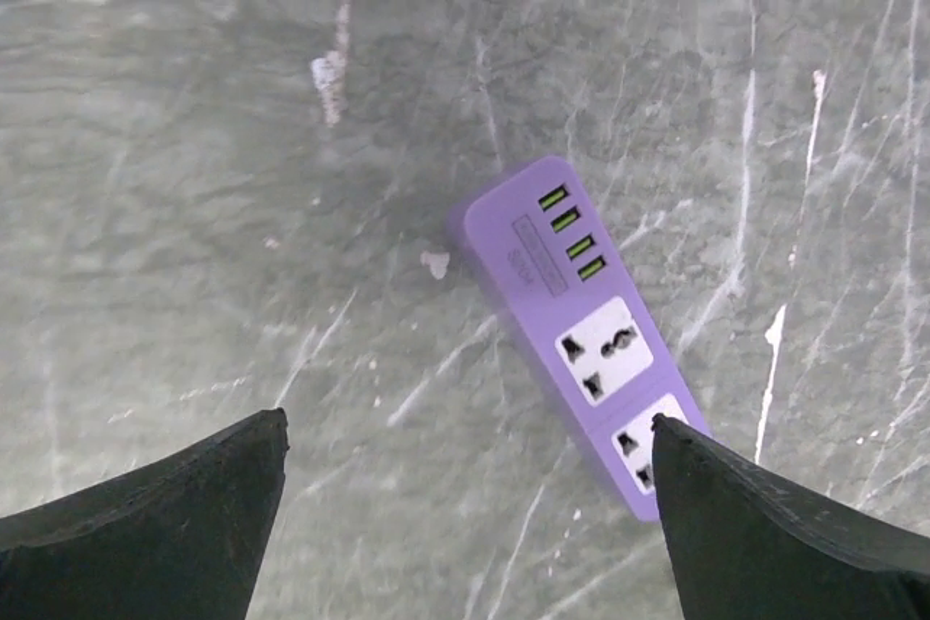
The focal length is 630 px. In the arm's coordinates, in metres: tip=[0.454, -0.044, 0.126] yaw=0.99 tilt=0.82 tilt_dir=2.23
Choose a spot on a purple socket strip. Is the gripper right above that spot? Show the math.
Purple socket strip: pixel (591, 341)
Going straight down, the gripper lands at: (387, 359)
Error right in the image ≈ 0.076 m
Error up in the image ≈ 0.009 m
Image right, in the arm's axes = (cos(yaw), sin(yaw)) = (cos(0.99), sin(0.99)) = (0.549, 0.836)
Image up, in the arm's axes = (-sin(yaw), cos(yaw)) = (-0.836, 0.549)
Move = error right * image right + error up * image up = 0.076 * (0.549, 0.836) + 0.009 * (-0.836, 0.549) = (0.034, 0.068) m
Target = tip + move = (0.454, -0.044) + (0.034, 0.068) = (0.488, 0.024) m
Length of the move = sqrt(0.034^2 + 0.068^2) = 0.076 m
Lined up (within 0.02 m)? 0.076 >= 0.02, so no
